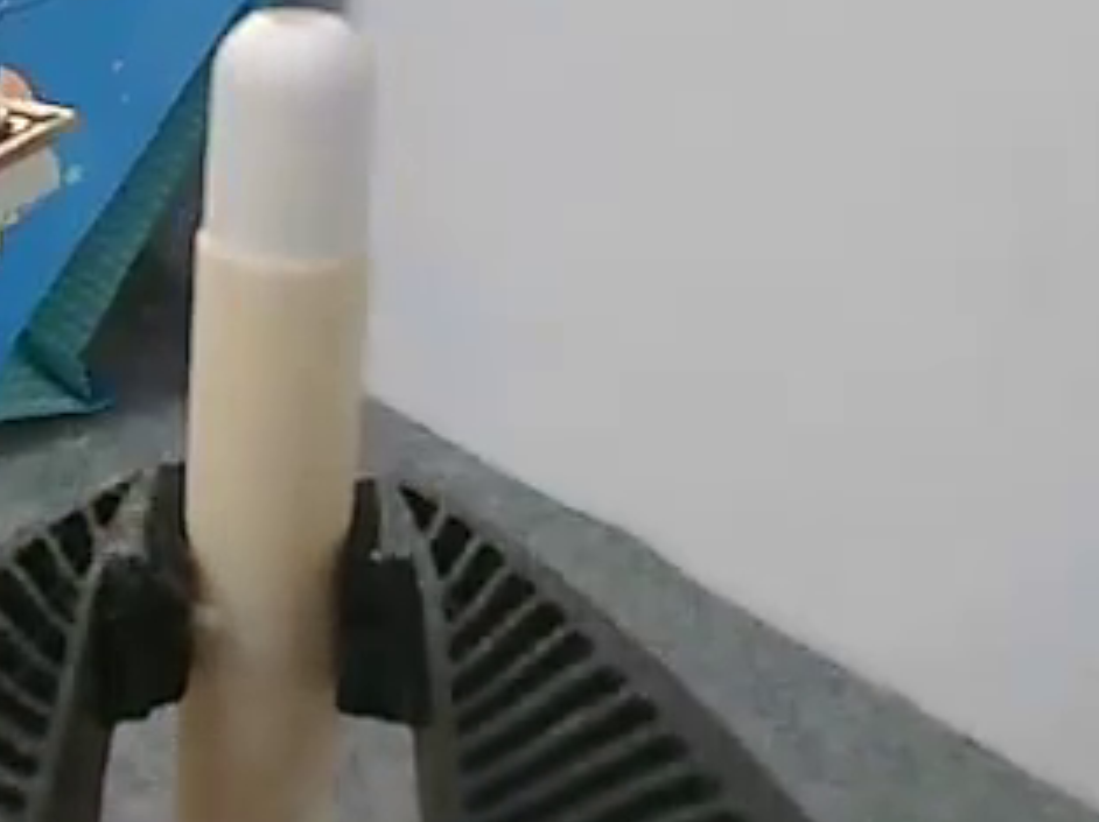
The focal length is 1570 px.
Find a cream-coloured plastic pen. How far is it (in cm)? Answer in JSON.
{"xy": [274, 379], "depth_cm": 11.7}
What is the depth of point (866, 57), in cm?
46.9
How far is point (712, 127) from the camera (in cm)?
50.9
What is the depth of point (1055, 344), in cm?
45.0
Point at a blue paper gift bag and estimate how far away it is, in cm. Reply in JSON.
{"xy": [78, 64], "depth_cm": 59.7}
